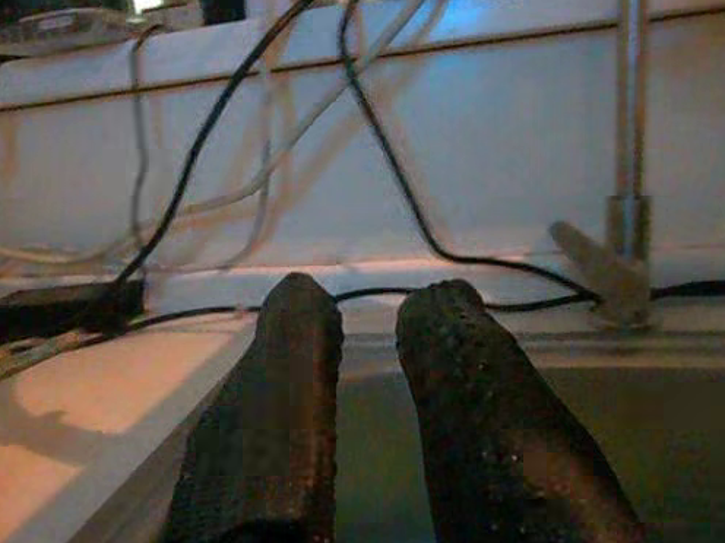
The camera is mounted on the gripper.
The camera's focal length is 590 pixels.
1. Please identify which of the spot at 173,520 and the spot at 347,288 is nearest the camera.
The spot at 173,520.
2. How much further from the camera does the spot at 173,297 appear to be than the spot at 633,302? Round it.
15cm.
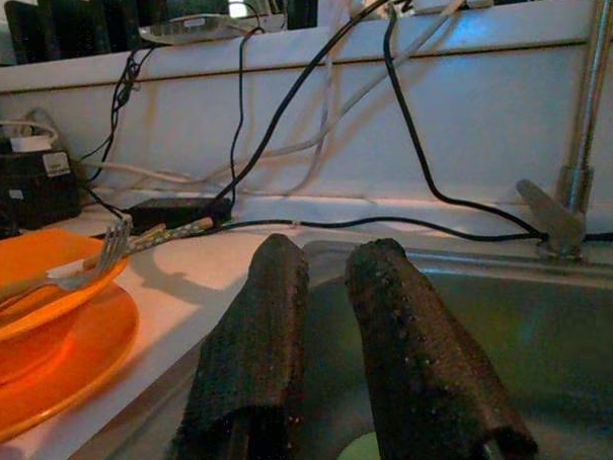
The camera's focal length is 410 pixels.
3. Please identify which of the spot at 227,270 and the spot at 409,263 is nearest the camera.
The spot at 409,263.
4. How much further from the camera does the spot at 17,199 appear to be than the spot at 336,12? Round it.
9cm.
